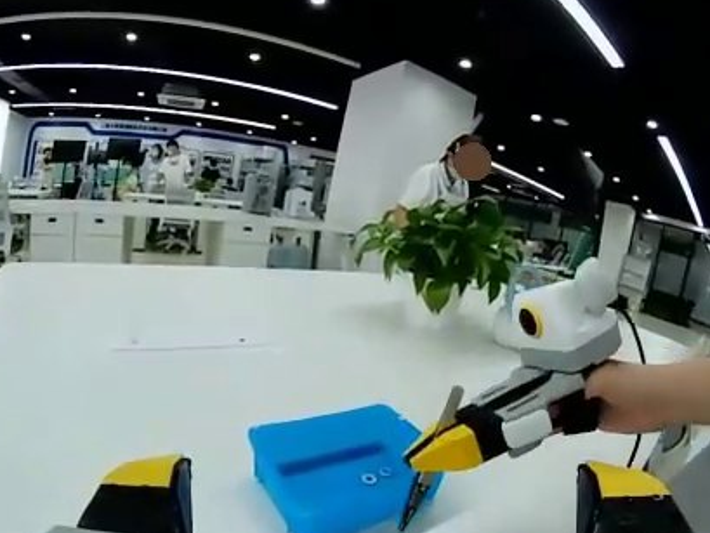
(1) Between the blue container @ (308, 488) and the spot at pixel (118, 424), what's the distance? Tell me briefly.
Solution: Somewhere around 23.0 cm.
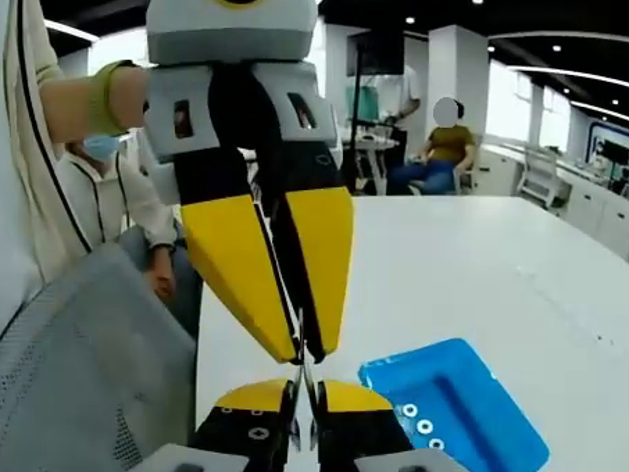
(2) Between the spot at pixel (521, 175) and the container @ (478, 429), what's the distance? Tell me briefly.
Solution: Somewhere around 308.6 cm.
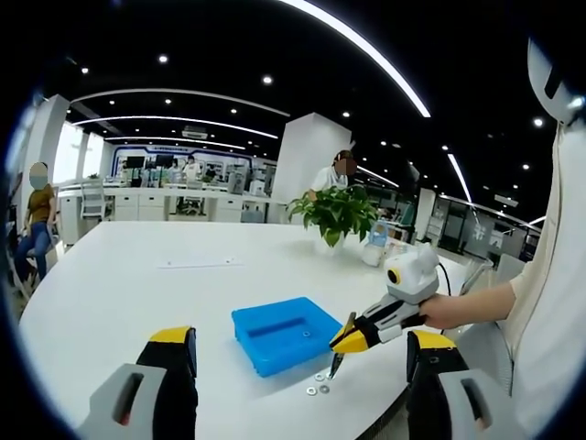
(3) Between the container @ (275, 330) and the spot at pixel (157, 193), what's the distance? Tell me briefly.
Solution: Somewhere around 249.7 cm.
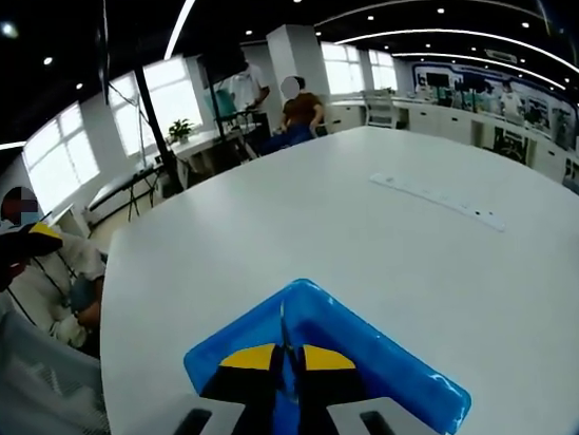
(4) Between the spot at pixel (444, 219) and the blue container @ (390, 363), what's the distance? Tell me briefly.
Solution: Somewhere around 27.0 cm.
